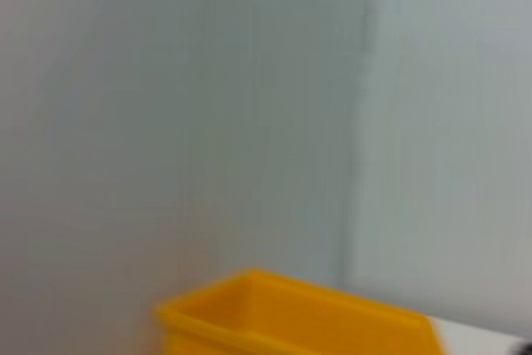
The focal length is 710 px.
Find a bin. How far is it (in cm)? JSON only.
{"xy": [281, 312], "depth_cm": 67.1}
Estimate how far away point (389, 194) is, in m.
0.972
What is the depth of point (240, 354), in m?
0.544
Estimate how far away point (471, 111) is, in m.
0.915
